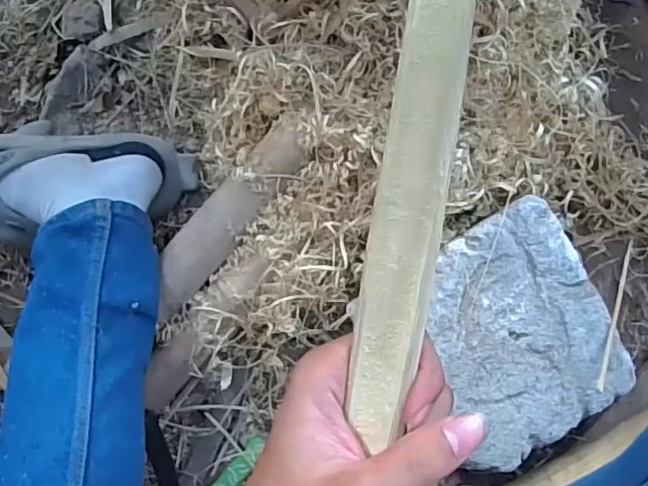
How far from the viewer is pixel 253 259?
21.93 inches

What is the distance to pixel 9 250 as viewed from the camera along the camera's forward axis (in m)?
0.654

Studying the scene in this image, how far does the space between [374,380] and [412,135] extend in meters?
0.097

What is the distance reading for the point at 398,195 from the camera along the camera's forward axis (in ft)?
0.759

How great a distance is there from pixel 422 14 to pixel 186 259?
37.9 cm

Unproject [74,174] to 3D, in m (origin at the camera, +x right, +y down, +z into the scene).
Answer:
(-0.231, -0.068, 0.535)

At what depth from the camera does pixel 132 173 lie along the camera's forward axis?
0.550 m

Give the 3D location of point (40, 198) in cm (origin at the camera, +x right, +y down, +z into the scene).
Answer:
(-26.1, -4.6, 52.3)

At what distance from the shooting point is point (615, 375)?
0.483 meters

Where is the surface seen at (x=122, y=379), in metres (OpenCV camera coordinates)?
(-0.163, 0.108, 0.466)

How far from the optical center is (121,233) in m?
0.505

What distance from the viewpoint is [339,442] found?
0.231 meters

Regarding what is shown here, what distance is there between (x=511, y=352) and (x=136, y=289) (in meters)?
0.320

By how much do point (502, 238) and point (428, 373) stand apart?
11.43 inches

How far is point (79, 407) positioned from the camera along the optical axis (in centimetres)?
42.6

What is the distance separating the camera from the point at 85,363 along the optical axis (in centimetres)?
44.2

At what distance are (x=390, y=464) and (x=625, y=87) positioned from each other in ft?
1.773
